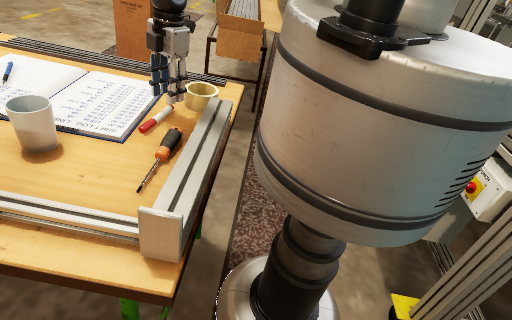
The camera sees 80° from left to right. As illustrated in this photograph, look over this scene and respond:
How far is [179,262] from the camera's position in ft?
1.48

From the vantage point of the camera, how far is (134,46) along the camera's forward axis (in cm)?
225.2

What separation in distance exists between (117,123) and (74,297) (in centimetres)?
82.3

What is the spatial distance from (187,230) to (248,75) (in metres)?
2.86

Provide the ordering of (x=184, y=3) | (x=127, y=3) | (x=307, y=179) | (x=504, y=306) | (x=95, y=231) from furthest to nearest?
(x=127, y=3) → (x=504, y=306) → (x=184, y=3) → (x=95, y=231) → (x=307, y=179)

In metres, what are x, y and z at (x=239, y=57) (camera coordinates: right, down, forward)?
(-0.103, -0.640, 1.894)

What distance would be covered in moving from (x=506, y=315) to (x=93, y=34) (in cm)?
404.9

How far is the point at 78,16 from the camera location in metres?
3.67

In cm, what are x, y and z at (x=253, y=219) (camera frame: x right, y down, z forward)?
(-1.3, 31.2, 159.1)

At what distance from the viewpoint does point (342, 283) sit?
4.538 feet

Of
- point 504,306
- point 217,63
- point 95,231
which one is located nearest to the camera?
point 95,231

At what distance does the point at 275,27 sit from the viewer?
206.3 cm

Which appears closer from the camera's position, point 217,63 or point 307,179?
point 307,179

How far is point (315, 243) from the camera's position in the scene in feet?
1.99

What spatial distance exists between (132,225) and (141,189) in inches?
4.31

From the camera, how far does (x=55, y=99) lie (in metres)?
0.72

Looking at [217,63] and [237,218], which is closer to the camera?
[237,218]

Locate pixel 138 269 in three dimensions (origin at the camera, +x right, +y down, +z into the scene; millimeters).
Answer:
(-168, 157, 434)

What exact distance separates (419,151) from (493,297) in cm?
164.8

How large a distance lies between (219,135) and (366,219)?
35.3 centimetres

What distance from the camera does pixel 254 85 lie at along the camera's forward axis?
298.1 cm

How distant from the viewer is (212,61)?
10.790ft

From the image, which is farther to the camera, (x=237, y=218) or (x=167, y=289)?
(x=237, y=218)
